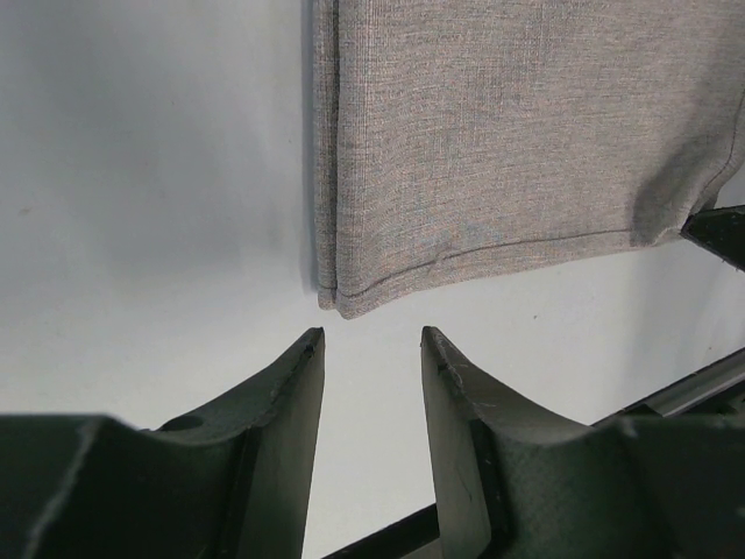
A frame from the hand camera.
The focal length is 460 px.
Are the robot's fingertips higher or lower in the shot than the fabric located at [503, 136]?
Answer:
Lower
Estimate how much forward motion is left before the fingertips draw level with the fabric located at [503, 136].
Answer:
86 mm
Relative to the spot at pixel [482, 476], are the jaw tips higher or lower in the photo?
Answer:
Higher
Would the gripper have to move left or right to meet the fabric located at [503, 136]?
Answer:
Right
